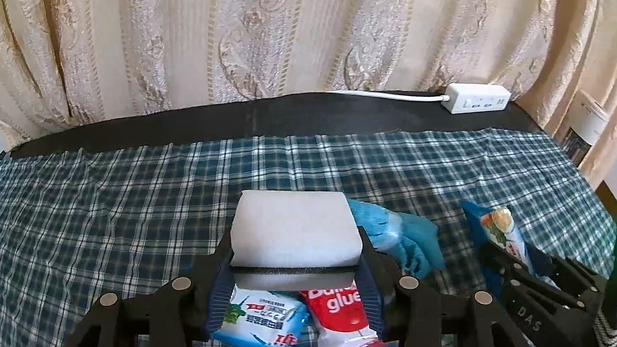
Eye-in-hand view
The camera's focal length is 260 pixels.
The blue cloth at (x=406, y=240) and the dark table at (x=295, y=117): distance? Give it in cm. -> Close to 22.2 cm.
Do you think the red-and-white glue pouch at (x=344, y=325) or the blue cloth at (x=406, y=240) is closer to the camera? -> The red-and-white glue pouch is closest.
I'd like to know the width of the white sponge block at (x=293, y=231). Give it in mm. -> Roughly 52 mm.
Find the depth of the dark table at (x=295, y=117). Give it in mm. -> Maybe 343 mm.
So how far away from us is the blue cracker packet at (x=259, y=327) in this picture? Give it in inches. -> Its depth is about 5.6 in.
